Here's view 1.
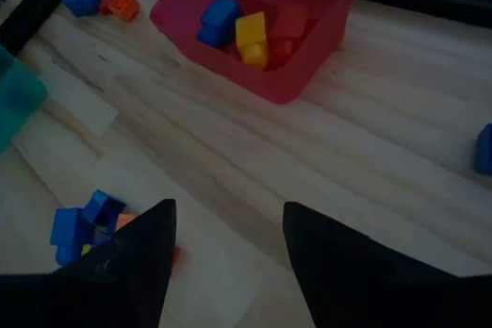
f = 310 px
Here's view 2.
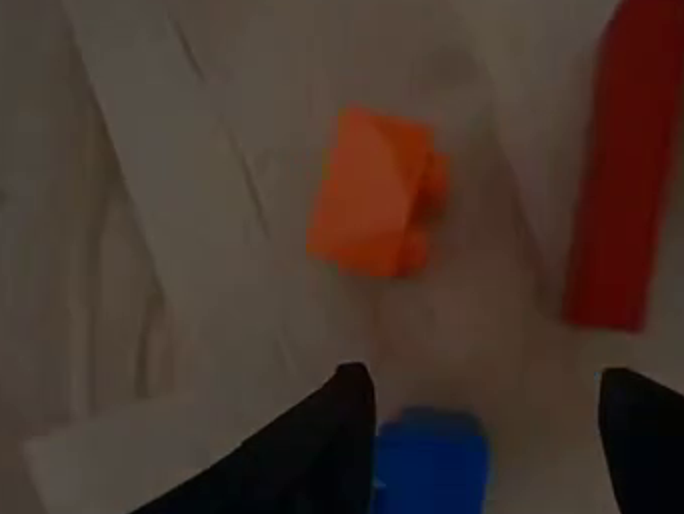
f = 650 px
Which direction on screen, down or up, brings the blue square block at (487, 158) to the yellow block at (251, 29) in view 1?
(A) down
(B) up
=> (B) up
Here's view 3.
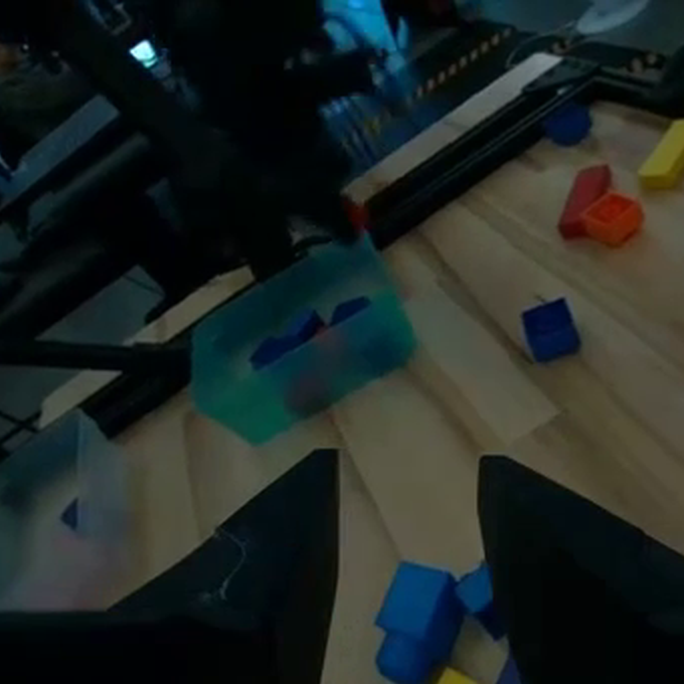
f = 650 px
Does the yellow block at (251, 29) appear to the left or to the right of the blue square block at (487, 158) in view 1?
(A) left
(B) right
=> (A) left
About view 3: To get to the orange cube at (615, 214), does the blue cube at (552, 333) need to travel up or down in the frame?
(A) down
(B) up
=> (B) up
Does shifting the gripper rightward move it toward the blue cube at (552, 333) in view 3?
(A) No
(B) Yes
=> (B) Yes
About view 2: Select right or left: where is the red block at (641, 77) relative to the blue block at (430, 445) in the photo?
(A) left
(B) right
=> (B) right
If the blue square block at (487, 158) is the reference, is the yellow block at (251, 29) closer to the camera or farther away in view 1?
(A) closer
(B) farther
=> (B) farther
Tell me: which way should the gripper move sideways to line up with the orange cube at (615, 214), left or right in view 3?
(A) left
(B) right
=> (B) right
